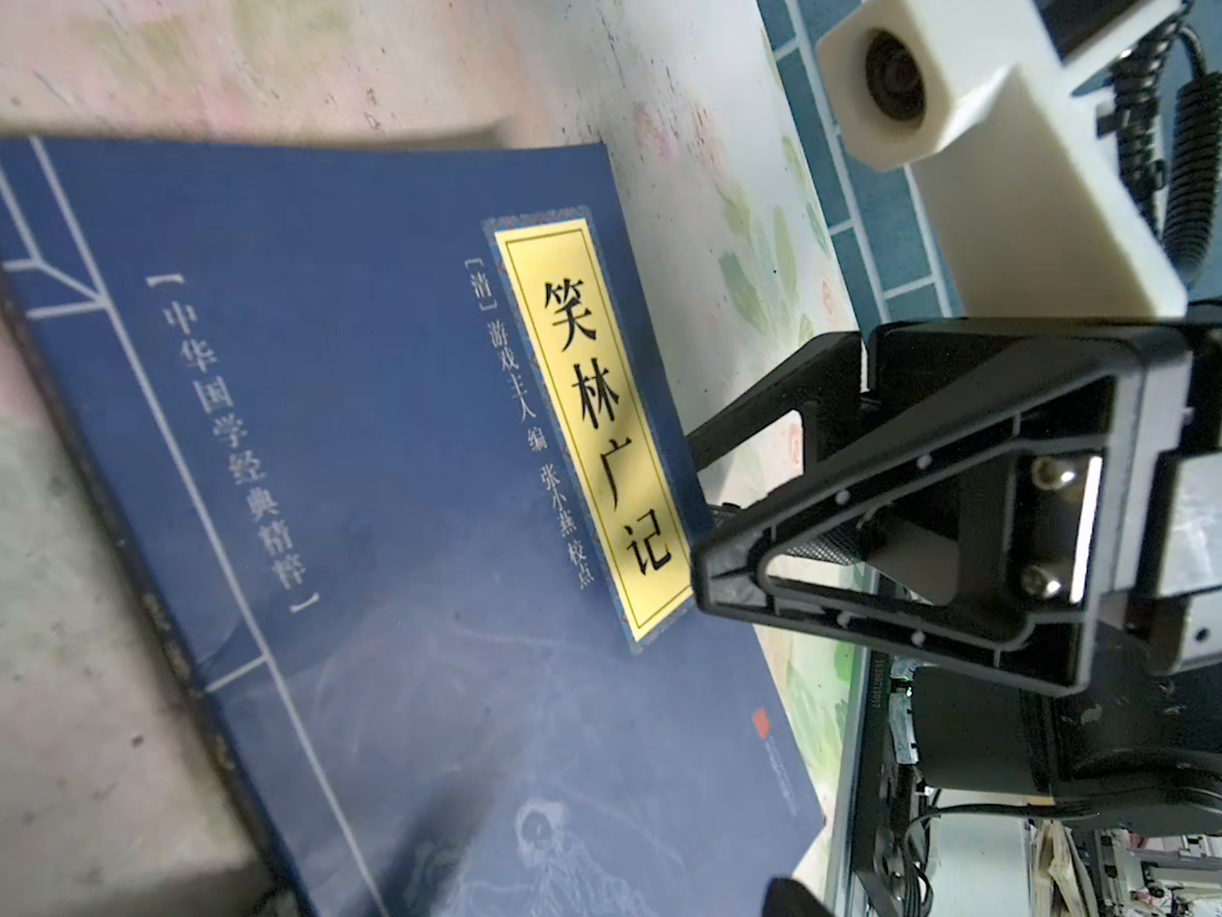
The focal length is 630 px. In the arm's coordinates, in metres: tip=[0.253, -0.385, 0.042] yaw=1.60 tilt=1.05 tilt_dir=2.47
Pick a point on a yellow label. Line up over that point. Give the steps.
Yellow label: at (550, 255)
Where the gripper would land: (429, 888)
Offset right in the image ≈ 0.025 m
Offset up in the image ≈ 0.127 m
Image right, in the arm's axes = (cos(yaw), sin(yaw)) = (cos(1.60), sin(1.60)) = (-0.029, 1.000)
Image up, in the arm's axes = (-sin(yaw), cos(yaw)) = (-1.000, -0.029)
Move = offset right × image right + offset up × image up = 0.025 × (-0.029, 1.000) + 0.127 × (-1.000, -0.029) = (-0.128, 0.021) m
Target = tip + move = (0.253, -0.385) + (-0.128, 0.021) = (0.125, -0.364) m
Distance to move = √((-0.128)² + 0.021²) = 0.130 m
Lined up already (within 0.02 m)? 0.130 ≥ 0.02, so no
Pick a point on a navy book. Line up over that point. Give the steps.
Navy book: at (344, 357)
Where the gripper would land: (429, 888)
Offset right in the image ≈ -0.024 m
Offset up in the image ≈ 0.084 m
Image right, in the arm's axes = (cos(yaw), sin(yaw)) = (cos(1.60), sin(1.60)) = (-0.029, 1.000)
Image up, in the arm's axes = (-sin(yaw), cos(yaw)) = (-1.000, -0.029)
Move = offset right × image right + offset up × image up = -0.024 × (-0.029, 1.000) + 0.084 × (-1.000, -0.029) = (-0.083, -0.026) m
Target = tip + move = (0.253, -0.385) + (-0.083, -0.026) = (0.170, -0.411) m
Distance to move = √((-0.083)² + (-0.026)²) = 0.087 m
Lined up already (within 0.02 m)? 0.087 ≥ 0.02, so no
